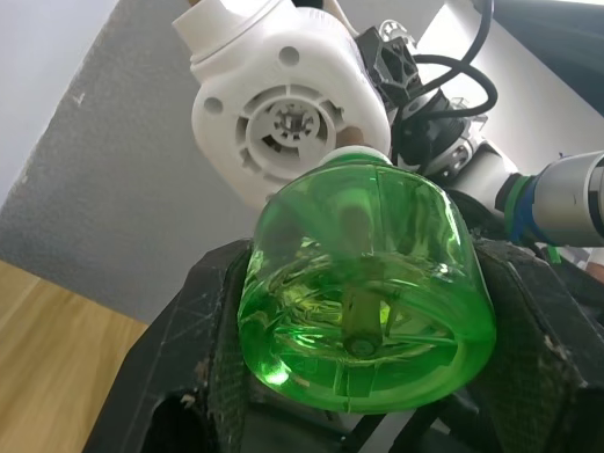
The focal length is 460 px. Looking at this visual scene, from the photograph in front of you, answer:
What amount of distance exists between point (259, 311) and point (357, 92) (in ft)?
0.231

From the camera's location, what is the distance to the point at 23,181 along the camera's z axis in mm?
568

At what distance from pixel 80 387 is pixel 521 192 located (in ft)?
1.207

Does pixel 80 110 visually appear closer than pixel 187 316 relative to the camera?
No

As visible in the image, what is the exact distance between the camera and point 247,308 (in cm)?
7.5

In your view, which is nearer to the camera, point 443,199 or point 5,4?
point 443,199

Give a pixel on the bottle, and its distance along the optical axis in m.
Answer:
(359, 283), 0.072 m

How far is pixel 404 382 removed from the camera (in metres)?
0.083

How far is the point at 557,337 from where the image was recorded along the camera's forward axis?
0.061 meters

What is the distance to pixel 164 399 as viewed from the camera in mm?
58

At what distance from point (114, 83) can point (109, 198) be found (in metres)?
0.147

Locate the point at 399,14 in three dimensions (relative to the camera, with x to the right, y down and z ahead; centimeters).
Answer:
(13.7, -30.1, 63.3)

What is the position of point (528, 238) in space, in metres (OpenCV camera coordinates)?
(0.156, 0.008, 0.311)

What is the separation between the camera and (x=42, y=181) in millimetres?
576

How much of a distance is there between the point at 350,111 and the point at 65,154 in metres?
0.550

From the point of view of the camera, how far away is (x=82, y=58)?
54.4 cm

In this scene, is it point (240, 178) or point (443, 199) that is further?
point (240, 178)

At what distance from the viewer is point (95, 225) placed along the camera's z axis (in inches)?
24.16
